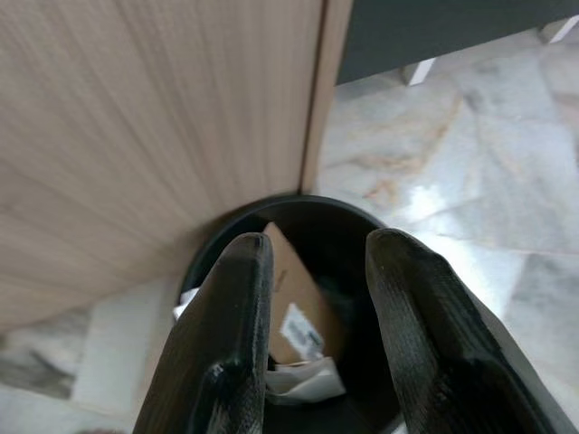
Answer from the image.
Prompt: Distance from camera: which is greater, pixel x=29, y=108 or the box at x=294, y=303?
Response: The box at x=294, y=303

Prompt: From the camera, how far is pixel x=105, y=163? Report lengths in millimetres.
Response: 279 mm

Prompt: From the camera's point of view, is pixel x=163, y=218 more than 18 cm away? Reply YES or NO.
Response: YES

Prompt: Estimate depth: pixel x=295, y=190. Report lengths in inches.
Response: 19.8 in

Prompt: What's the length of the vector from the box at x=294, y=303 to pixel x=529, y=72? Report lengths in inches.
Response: 34.6 in

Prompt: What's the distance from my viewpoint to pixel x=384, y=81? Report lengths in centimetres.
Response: 89.3 cm

